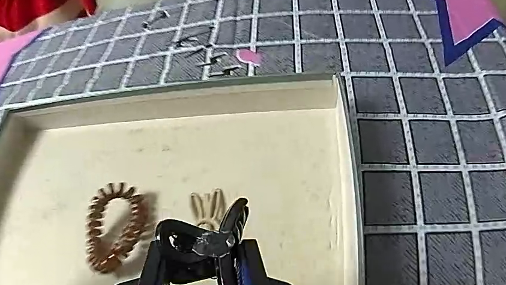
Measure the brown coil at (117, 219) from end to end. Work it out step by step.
Physical size: about 5.5 cm
Opposite edges: (117, 184), (117, 268)
Size in the image = 268 - 184 = 84 px
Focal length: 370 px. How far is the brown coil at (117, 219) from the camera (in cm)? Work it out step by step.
Distance from the camera = focal length * physical size / size in the image = 370 * 5.5 / 84 = 24.2 cm
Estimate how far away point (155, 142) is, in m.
0.281
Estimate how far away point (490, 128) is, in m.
0.209
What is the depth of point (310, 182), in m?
0.228
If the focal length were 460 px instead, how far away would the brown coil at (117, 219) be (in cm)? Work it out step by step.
Distance from the camera = focal length * physical size / size in the image = 460 * 5.5 / 84 = 30.1 cm
